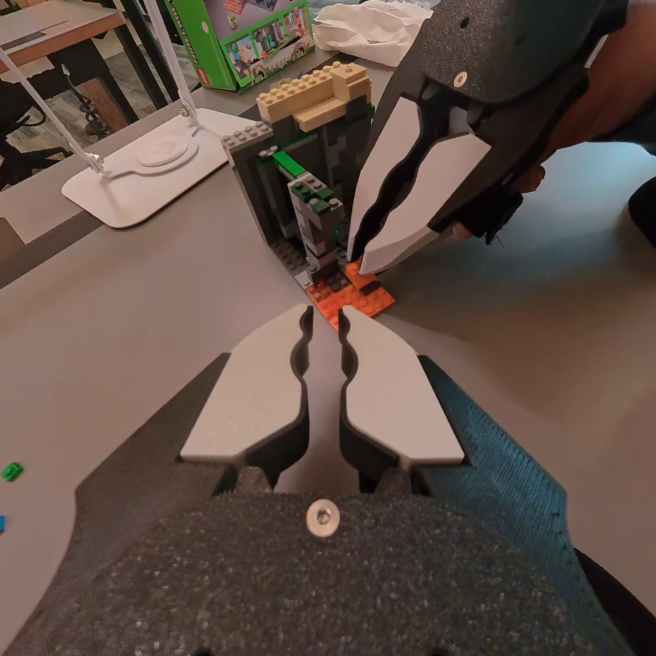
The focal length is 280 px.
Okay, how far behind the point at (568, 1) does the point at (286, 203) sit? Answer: 11.1cm
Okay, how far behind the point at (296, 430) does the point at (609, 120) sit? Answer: 7.0cm
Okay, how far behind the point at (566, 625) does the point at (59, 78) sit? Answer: 101.0cm
